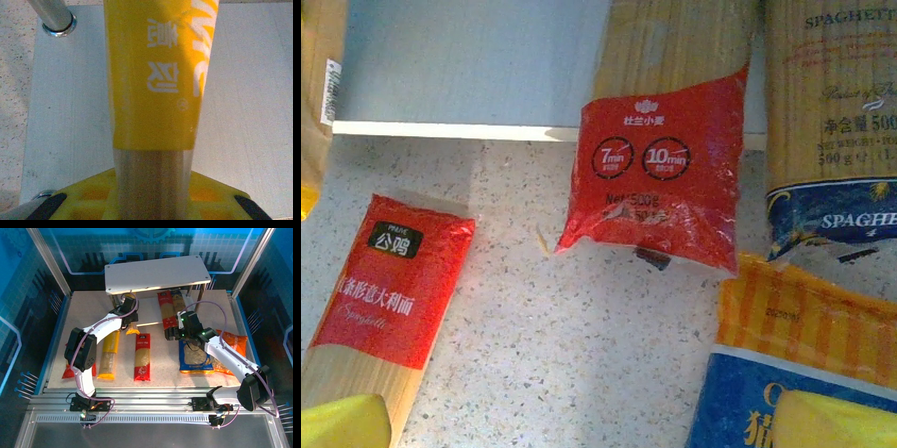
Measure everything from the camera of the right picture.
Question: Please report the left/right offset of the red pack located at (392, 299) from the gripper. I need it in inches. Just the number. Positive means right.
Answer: -4.6

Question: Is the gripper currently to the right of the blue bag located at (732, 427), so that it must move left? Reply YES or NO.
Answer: NO

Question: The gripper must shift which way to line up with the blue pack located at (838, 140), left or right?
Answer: right

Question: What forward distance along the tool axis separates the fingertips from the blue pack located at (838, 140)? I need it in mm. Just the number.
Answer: 113

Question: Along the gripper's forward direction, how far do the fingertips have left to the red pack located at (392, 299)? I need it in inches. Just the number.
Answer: 6.2

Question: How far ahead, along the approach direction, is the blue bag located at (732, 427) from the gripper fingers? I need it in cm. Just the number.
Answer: 7.8

